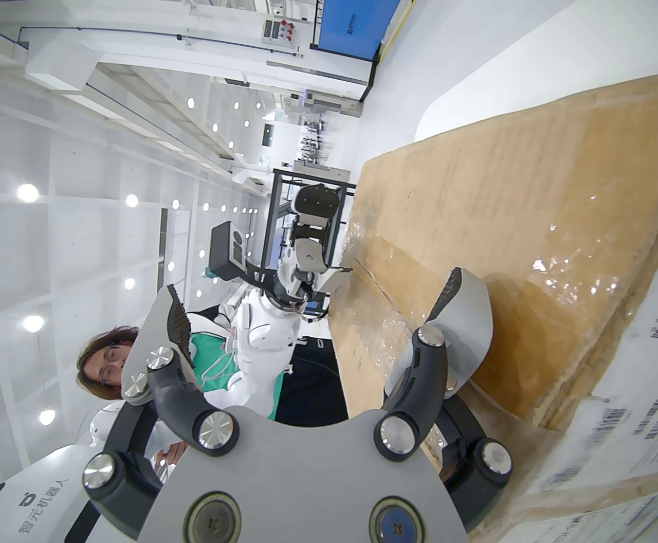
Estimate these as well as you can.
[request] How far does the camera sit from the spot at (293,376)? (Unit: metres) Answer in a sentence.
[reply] The estimated depth of the spot at (293,376) from the camera is 0.97 metres.
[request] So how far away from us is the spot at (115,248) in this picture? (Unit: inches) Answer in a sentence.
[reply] The spot at (115,248) is at a depth of 149 inches.
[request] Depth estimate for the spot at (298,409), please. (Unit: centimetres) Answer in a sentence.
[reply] The camera sees the spot at (298,409) at a depth of 93 centimetres.
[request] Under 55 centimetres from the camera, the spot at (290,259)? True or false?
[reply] True.
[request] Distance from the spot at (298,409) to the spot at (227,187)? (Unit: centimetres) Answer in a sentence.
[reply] In the real scene, the spot at (227,187) and the spot at (298,409) are separated by 645 centimetres, point to point.
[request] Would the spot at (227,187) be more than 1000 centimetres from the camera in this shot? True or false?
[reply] False.
